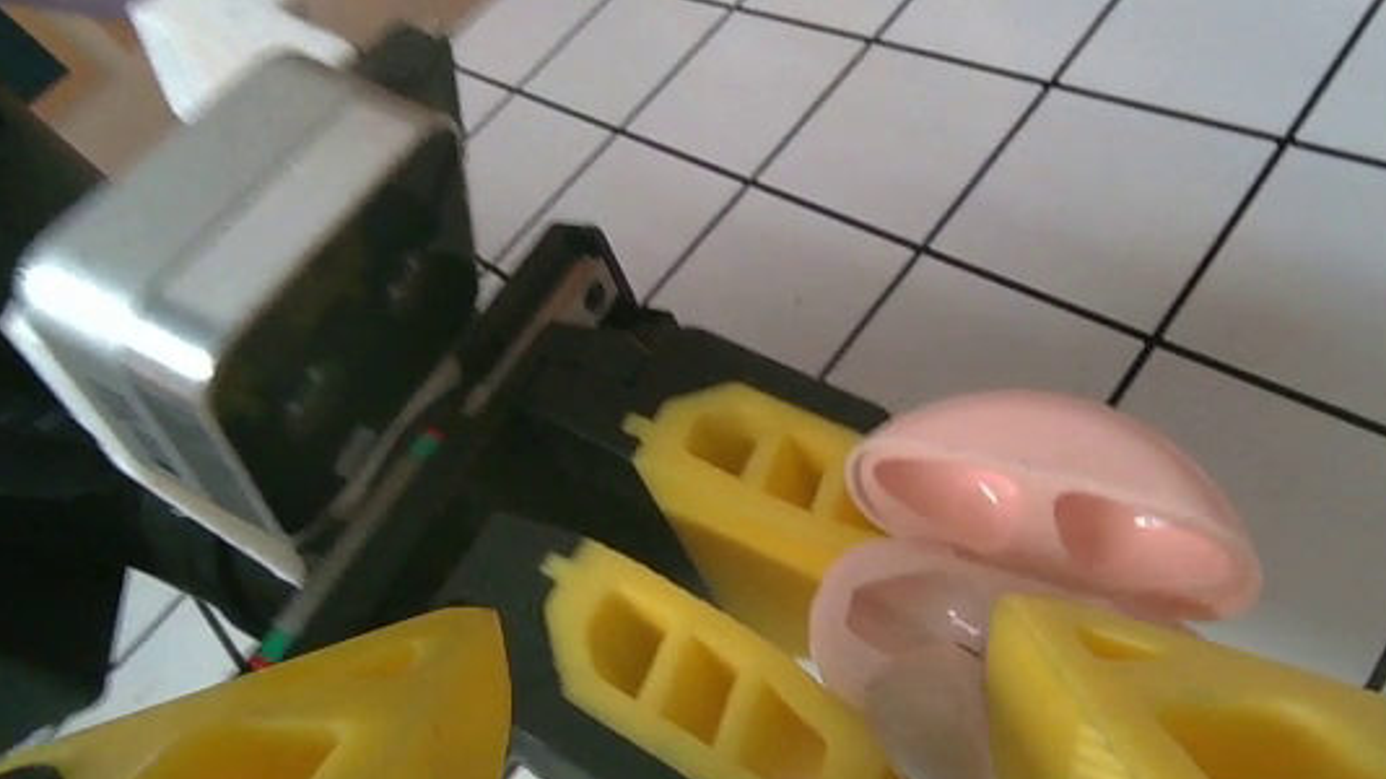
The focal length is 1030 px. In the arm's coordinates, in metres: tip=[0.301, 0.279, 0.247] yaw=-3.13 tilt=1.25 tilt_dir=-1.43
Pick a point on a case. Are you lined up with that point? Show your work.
Case: at (914, 632)
Going straight down, the gripper lands at: (845, 770)
Error right in the picture ≈ 0.011 m
Error up in the picture ≈ 0.013 m
Picture right, in the arm's axes = (cos(yaw), sin(yaw)) = (cos(-3.13), sin(-3.13)) = (-1.000, -0.012)
Picture up, in the arm's axes = (-sin(yaw), cos(yaw)) = (0.012, -1.000)
Move = error right × picture right + error up × picture up = 0.011 × (-1.000, -0.012) + 0.013 × (0.012, -1.000) = (-0.011, -0.013) m
Goal = tip + move = (0.301, 0.279) + (-0.011, -0.013) = (0.290, 0.266) m
Length of the move = √((-0.011)² + (-0.013)²) = 0.017 m
Lined up (within 0.02 m)? 0.017 < 0.02, so yes
